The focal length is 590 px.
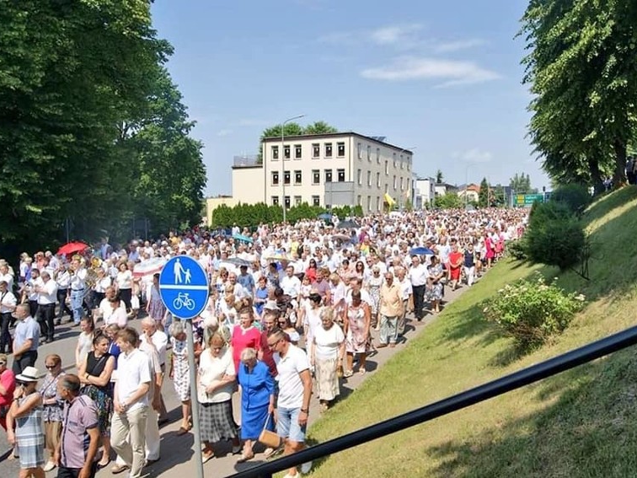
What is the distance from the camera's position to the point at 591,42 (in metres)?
17.4

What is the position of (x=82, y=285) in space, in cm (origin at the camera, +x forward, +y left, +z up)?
(1713, 675, -133)

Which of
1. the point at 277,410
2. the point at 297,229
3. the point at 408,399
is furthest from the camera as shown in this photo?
the point at 297,229

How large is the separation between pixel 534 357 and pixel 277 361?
3459mm

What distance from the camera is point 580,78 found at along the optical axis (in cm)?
1875

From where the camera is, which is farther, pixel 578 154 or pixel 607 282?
pixel 578 154

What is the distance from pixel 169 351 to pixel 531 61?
761 inches

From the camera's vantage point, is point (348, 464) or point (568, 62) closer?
point (348, 464)

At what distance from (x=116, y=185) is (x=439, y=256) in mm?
18443

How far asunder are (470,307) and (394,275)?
2.64m

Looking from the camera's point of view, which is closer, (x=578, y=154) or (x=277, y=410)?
(x=277, y=410)

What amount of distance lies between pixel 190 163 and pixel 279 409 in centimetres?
4613

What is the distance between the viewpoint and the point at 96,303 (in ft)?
57.9

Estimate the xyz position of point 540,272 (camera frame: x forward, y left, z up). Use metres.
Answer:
(14.95, -5.66, -0.86)

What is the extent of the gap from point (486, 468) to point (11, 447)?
697 centimetres

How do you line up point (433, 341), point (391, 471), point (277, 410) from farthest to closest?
point (433, 341)
point (277, 410)
point (391, 471)

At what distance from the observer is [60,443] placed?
6884 mm

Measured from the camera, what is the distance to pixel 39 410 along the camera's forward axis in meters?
7.20

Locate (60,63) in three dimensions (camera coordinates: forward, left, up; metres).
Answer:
(23.85, 10.27, 6.97)

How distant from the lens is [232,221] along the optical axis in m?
64.9

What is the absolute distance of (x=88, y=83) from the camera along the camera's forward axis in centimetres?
2556

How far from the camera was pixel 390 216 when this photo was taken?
52564mm

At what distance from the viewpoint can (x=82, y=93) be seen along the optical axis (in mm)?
25391
